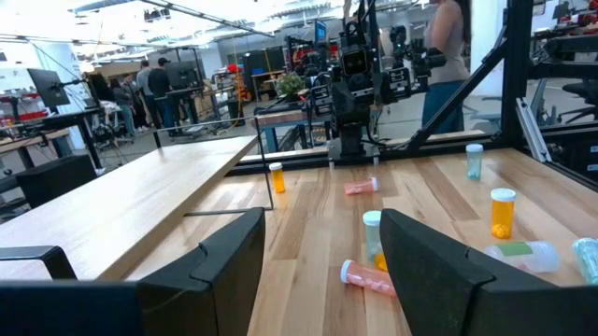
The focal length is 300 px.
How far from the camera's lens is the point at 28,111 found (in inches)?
135.12

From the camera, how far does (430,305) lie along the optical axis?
7.5 cm

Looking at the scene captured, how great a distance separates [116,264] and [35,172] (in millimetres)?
3153

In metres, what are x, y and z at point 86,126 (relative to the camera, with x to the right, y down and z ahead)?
(-2.696, -0.554, 3.766)

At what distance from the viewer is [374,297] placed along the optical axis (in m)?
0.335

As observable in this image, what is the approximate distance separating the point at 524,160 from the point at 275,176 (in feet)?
1.703

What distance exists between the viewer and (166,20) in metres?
4.331

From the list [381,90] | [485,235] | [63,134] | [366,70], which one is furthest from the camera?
[63,134]

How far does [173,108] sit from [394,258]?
4780 millimetres

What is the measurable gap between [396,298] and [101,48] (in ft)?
18.126

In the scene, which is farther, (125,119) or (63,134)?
(125,119)

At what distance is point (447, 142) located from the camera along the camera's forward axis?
75.8 cm

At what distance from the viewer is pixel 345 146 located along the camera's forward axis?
29.89 inches

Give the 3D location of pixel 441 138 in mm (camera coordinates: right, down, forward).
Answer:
(361, -82, 774)

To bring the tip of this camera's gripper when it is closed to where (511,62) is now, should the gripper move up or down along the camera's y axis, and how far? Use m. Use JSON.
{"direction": "up", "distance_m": 0.249}

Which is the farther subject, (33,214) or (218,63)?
(218,63)

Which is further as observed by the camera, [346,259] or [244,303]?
[346,259]

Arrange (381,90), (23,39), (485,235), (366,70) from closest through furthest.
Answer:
(485,235)
(381,90)
(366,70)
(23,39)

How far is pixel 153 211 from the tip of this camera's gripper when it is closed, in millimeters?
238

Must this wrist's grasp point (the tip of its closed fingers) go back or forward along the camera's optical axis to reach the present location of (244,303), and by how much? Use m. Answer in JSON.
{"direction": "back", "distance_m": 0.032}

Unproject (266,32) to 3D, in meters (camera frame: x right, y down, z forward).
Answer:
(-0.498, -2.018, 4.395)

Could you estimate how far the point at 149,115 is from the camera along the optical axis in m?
4.590

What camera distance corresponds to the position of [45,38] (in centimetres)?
422.8

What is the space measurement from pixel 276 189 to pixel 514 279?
1.999 feet

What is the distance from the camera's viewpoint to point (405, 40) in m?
0.606

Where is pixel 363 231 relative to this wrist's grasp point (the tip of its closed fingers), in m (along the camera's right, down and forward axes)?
(0.087, 0.074, 0.356)

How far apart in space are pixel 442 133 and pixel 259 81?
4.023 m
